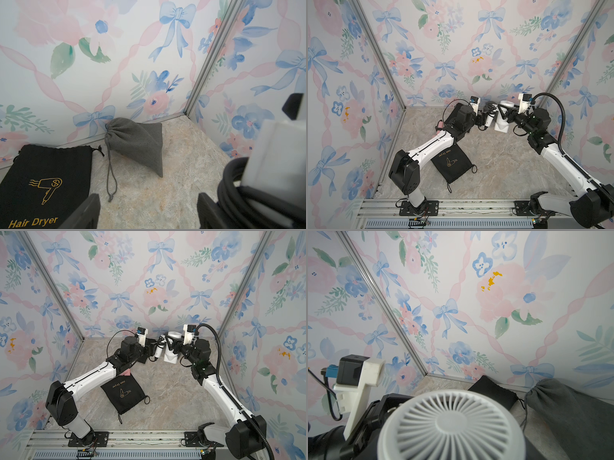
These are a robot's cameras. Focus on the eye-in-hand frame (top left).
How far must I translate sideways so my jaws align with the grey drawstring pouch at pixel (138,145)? 3.7 cm left, more or less.
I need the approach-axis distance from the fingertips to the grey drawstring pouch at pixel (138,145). About 27.4 cm.
